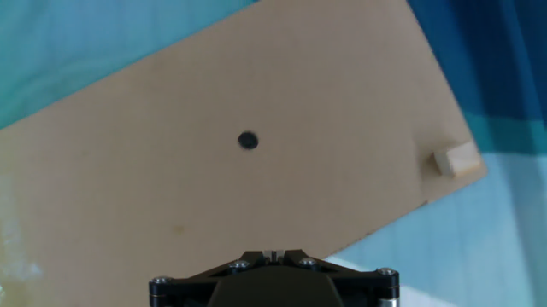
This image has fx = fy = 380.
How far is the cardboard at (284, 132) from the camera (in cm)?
42.7
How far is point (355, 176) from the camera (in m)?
0.441
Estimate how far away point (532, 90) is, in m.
0.420
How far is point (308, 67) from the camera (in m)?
0.440
